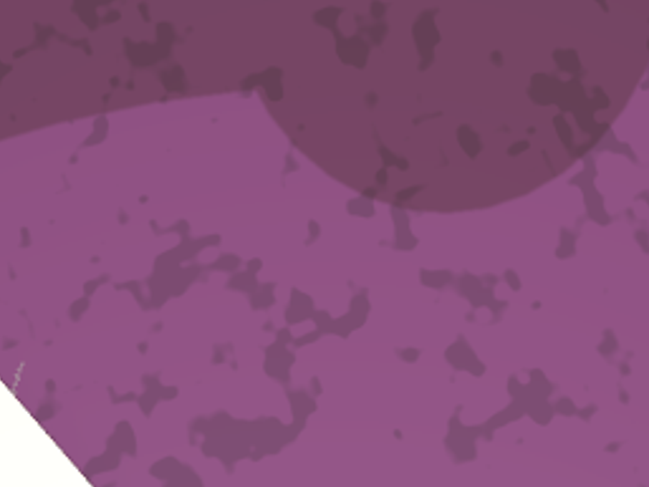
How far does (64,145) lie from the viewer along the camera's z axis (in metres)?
0.26

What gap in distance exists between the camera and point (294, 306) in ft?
0.84

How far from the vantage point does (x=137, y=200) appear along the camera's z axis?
0.856 ft

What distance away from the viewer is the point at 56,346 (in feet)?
0.83

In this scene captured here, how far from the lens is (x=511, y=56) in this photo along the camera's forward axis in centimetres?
26.5
